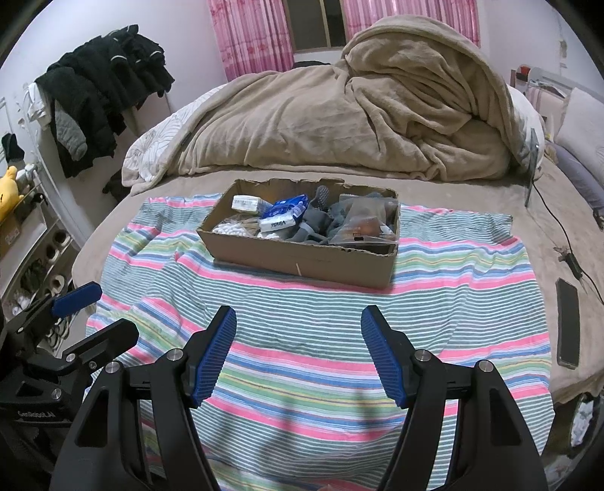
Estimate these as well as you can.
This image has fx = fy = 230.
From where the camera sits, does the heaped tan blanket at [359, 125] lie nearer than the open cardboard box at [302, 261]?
No

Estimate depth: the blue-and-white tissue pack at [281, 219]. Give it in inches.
11.6 inches

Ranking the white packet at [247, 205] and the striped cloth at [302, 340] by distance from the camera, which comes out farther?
The white packet

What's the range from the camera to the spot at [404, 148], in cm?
43.2 centimeters

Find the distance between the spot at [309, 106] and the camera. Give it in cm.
46.9 centimeters

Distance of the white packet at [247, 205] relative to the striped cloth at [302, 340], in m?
0.198 meters

